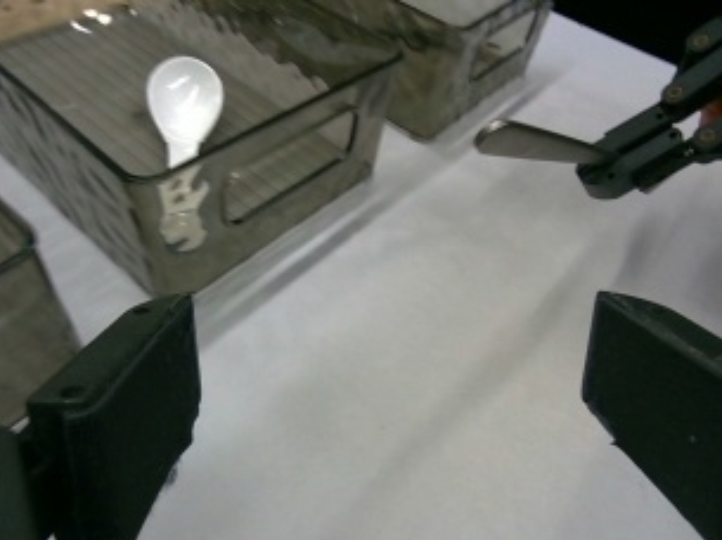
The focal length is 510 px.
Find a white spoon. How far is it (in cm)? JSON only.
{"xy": [183, 81], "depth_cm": 30.0}
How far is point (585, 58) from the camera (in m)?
0.445
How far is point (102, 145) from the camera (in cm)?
28.9
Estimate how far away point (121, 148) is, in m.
0.291
